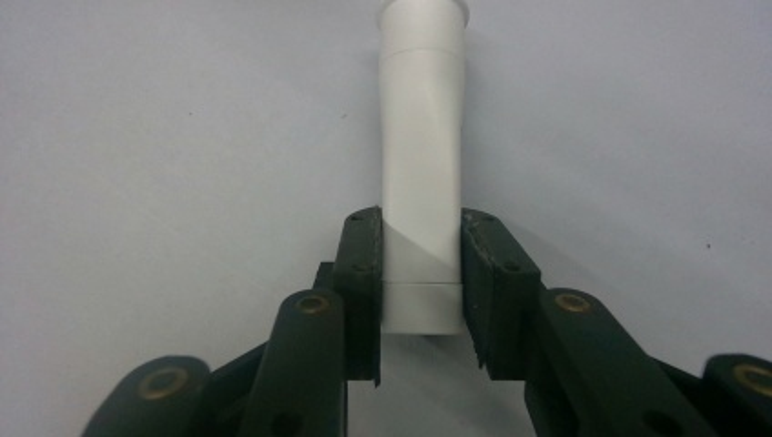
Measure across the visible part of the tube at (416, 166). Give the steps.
Real size ≈ 1.7 cm
Opposite edges: (383, 166), (460, 167)
Size in the image = √((460 − 383)² + (167 − 166)²) = 77 px
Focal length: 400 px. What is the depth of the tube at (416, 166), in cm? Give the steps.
Distance = focal length × real size / size in the image = 400 × 1.7 / 77 = 8.8 cm
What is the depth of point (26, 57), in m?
0.14
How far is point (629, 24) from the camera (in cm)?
12.3
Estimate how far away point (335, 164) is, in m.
0.12
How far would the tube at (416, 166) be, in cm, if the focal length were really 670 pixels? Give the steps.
Distance = focal length × real size / size in the image = 670 × 1.7 / 77 = 14.8 cm
